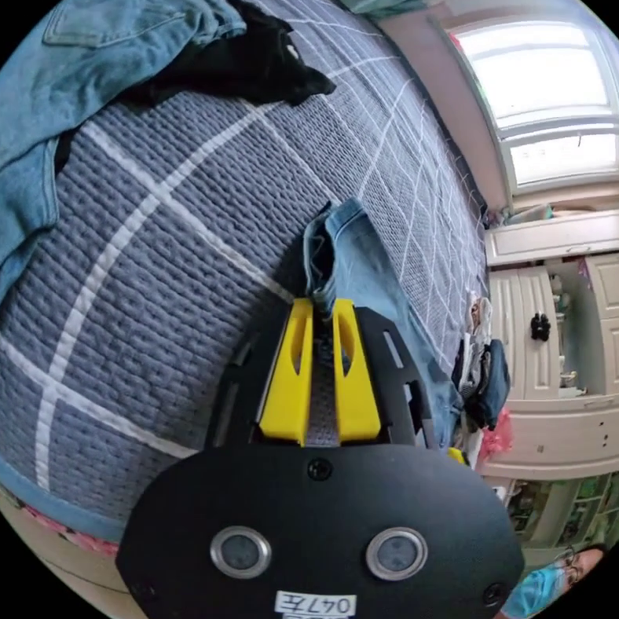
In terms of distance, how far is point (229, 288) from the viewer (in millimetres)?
172

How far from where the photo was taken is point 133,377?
118 mm

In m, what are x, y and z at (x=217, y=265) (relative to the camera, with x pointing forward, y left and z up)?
(0.166, 0.074, 0.035)

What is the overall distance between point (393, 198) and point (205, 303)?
0.401m

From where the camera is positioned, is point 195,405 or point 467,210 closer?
point 195,405

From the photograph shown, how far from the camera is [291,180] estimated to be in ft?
0.718

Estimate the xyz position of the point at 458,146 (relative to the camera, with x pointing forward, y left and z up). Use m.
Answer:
(1.114, -1.081, 1.193)

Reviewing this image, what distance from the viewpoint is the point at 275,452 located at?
5.3 centimetres

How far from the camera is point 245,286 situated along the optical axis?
181 mm

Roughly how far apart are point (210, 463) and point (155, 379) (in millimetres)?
112

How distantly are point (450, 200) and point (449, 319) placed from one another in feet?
2.019

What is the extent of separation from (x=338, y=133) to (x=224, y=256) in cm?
27.7

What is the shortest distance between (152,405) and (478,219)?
2.137 m

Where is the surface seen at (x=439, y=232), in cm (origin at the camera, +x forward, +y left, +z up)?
(64.9, -44.4, 26.3)

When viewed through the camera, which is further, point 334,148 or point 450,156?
point 450,156

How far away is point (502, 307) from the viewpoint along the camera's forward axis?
1.159m

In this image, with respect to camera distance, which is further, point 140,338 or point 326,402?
point 326,402

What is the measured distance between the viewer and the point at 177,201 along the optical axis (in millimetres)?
142

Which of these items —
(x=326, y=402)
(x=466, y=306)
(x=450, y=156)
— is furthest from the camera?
(x=450, y=156)

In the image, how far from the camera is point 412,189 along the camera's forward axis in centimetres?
47.2

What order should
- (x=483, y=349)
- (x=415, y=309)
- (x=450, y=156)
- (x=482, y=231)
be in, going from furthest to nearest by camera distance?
(x=482, y=231) > (x=450, y=156) > (x=483, y=349) > (x=415, y=309)

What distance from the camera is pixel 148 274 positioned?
0.424 feet

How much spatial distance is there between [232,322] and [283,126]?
0.759 feet
